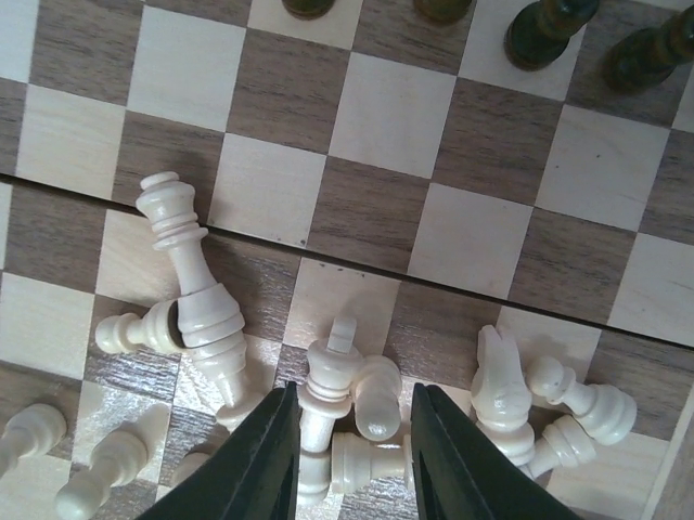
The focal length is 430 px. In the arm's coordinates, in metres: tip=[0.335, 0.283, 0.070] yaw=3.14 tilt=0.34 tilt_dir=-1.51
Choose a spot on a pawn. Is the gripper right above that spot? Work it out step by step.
Pawn: pixel (605, 411)
Going straight down, the gripper lands at: (356, 374)
Offset right in the image: about 0.068 m
Offset up in the image: about -0.010 m
Image right, in the arm's axes = (cos(yaw), sin(yaw)) = (cos(3.14), sin(3.14)) = (-1.000, 0.002)
Image up, in the arm's axes = (-sin(yaw), cos(yaw)) = (-0.002, -1.000)
Move = offset right * image right + offset up * image up = 0.068 * (-1.000, 0.002) + (-0.010) * (-0.002, -1.000) = (-0.068, 0.010) m
Goal = tip + move = (0.335, 0.283) + (-0.068, 0.010) = (0.267, 0.293) m
Length of the move = sqrt((-0.068)^2 + 0.010^2) = 0.069 m
Lined up (within 0.02 m)? 0.069 >= 0.02, so no
